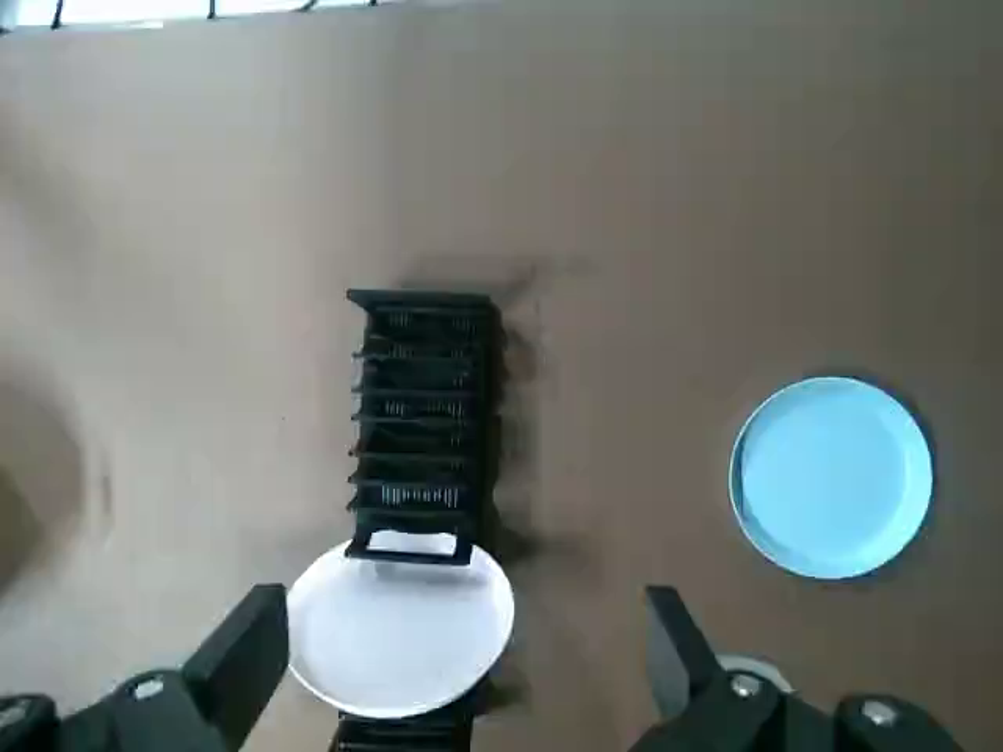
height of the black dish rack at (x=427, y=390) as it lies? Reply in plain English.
Its top is 54 mm up.
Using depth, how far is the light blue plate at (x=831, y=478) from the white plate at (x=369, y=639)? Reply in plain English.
roughly 437 mm
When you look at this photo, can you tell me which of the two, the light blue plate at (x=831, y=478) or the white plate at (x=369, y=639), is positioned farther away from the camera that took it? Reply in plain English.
The farther one is the light blue plate.
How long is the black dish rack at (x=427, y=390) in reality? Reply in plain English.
I make the black dish rack at (x=427, y=390) about 231 mm.
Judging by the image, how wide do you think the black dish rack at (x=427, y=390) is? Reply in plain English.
Close to 127 mm.
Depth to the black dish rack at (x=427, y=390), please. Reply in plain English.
Roughly 540 mm from the viewpoint.
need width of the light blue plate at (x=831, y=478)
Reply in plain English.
181 mm or so.
